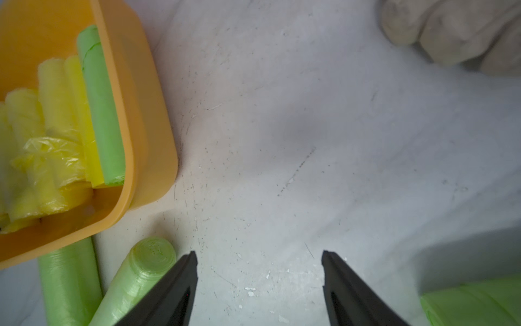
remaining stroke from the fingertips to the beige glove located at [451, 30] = 86 millimetres
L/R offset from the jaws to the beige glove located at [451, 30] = 131 millimetres right
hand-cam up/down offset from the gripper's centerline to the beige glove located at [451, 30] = 105 millimetres up
